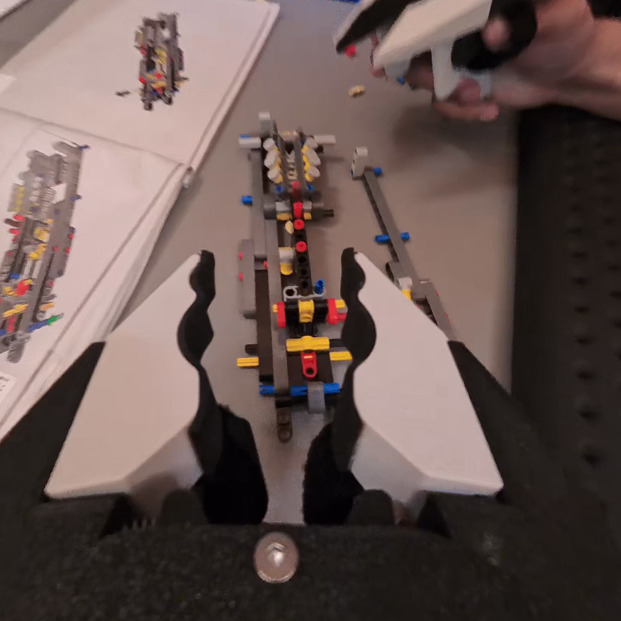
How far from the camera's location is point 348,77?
35.0 cm

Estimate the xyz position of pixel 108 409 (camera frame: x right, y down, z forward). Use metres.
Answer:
(-0.041, 0.020, 0.073)

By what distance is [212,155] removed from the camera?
0.279 meters

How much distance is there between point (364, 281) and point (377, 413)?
0.168 ft

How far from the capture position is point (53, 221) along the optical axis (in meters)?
0.220

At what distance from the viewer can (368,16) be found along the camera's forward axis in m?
0.207

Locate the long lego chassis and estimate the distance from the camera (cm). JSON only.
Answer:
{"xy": [290, 264], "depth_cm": 22.5}

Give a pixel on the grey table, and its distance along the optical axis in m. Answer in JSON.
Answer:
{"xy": [452, 201], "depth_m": 0.292}

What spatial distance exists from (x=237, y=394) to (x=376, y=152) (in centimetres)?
22.7

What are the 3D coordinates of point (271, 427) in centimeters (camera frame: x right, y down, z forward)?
(-2.1, 6.1, 19.5)

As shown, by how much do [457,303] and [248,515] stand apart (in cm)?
17.7

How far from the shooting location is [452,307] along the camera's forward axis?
0.813ft

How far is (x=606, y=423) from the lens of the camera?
0.666ft

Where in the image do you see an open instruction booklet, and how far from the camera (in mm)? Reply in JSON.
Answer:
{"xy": [55, 192], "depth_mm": 226}

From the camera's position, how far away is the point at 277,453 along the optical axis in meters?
0.190

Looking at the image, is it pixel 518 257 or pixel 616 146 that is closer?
pixel 518 257

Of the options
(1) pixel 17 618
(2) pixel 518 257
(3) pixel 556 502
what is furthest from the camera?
(2) pixel 518 257

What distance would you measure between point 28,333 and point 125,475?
18.0cm

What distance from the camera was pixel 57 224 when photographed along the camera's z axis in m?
0.220

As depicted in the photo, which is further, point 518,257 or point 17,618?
point 518,257
